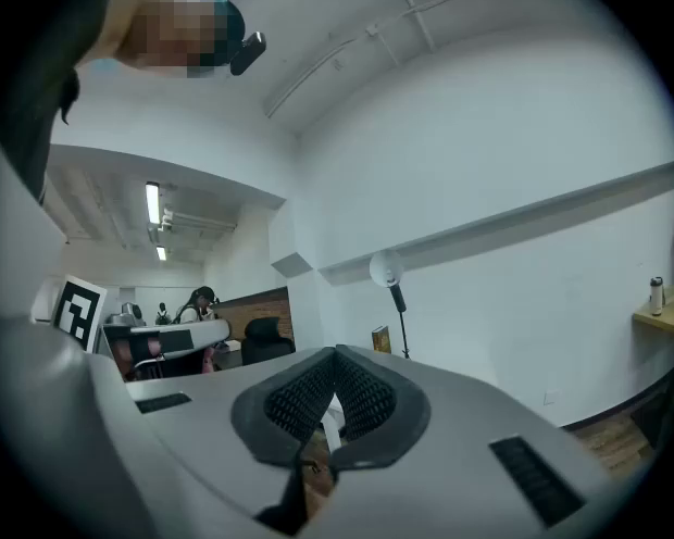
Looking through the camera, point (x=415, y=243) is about 38 inches away.
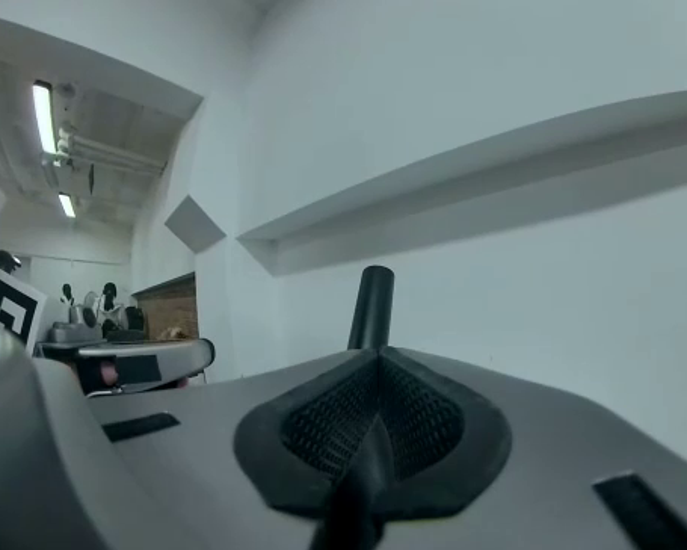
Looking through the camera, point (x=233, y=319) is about 32 inches away.
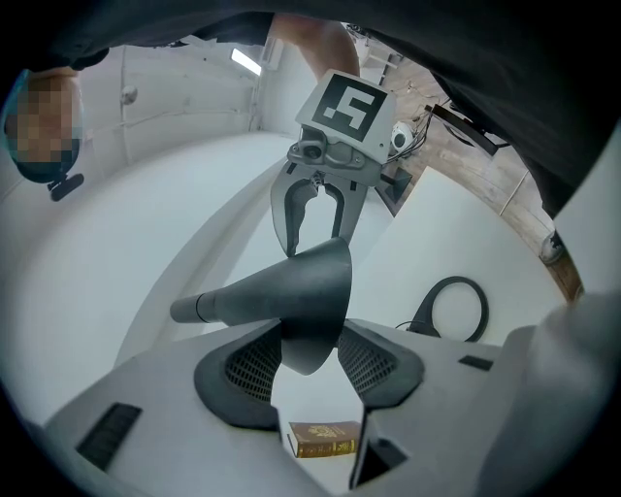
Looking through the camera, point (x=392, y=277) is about 17 inches away.
